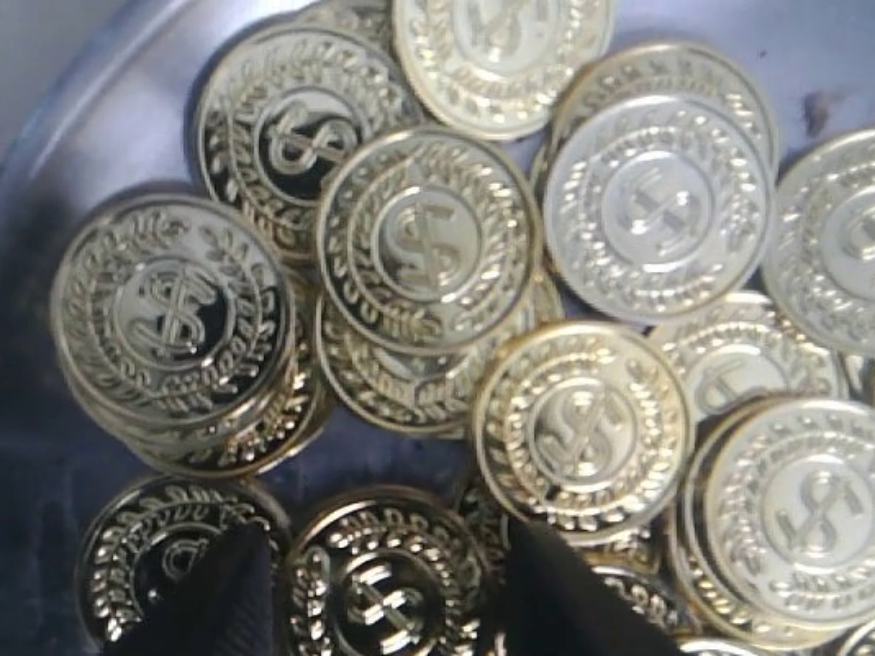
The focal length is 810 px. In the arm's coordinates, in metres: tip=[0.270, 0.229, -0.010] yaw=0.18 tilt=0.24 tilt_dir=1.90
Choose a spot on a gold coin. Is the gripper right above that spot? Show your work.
Gold coin: pixel (582, 435)
Spot straight below the gripper: (396, 579)
Error right in the picture ≈ 0.028 m
Error up in the picture ≈ 0.022 m
Picture right, in the arm's axes = (cos(yaw), sin(yaw)) = (cos(0.18), sin(0.18)) = (0.984, 0.179)
Picture up, in the arm's axes = (-sin(yaw), cos(yaw)) = (-0.179, 0.984)
Move = error right * picture right + error up * picture up = 0.028 * (0.984, 0.179) + 0.022 * (-0.179, 0.984) = (0.024, 0.027) m
New position = tip + move = (0.270, 0.229) + (0.024, 0.027) = (0.294, 0.256) m
Distance to move = sqrt(0.024^2 + 0.027^2) = 0.036 m
Lined up (within 0.02 m)? 0.036 >= 0.02, so no
